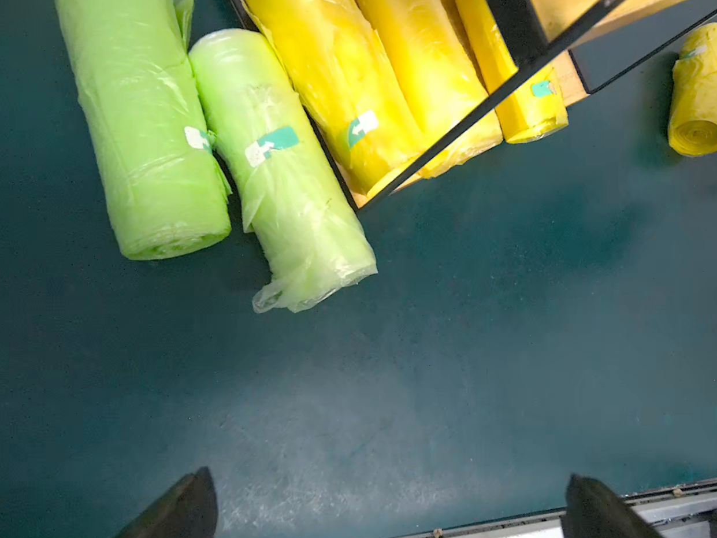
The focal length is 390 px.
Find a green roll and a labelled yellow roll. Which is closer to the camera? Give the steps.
Green roll: pixel (122, 22), depth ≈ 17.7 cm
Labelled yellow roll: pixel (318, 32), depth ≈ 20.6 cm
Compare the depths: 17.7 < 20.6
Closer to the camera: green roll
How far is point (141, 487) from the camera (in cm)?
19.7
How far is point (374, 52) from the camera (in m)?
0.212
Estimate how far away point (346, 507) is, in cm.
23.7
